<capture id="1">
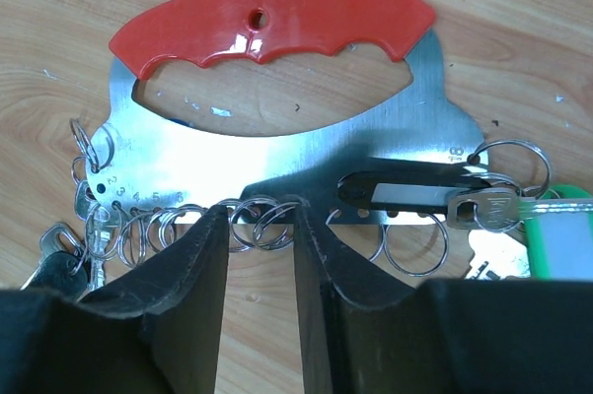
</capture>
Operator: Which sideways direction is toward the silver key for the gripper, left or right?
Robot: Right
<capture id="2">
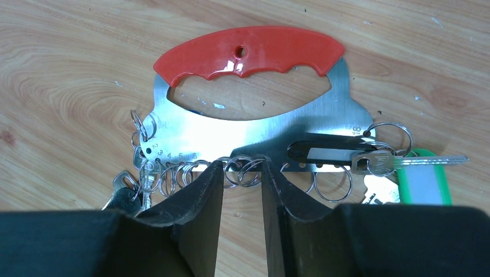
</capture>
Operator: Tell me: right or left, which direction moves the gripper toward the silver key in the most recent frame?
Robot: Right
